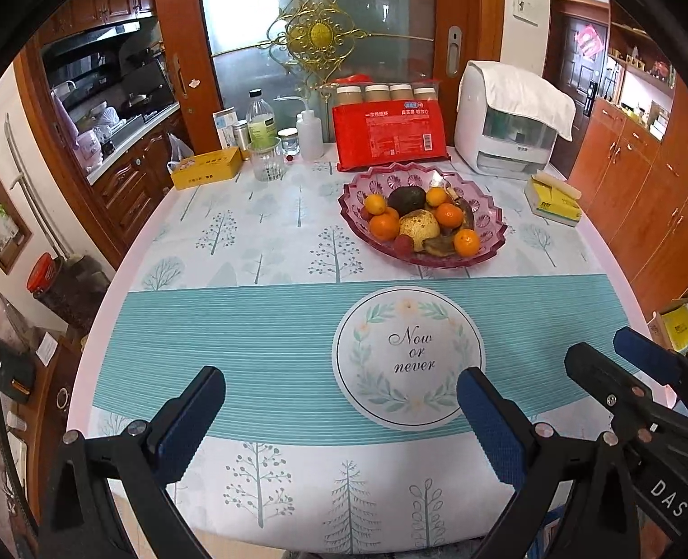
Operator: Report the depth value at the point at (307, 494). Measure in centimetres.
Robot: 23 cm
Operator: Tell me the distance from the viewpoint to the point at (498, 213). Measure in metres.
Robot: 0.41 m
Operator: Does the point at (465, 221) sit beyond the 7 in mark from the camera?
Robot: yes
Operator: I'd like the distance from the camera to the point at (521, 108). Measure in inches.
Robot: 17 in
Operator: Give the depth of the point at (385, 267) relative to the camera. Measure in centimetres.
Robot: 43 cm
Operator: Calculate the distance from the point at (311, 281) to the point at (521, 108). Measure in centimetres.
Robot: 59 cm
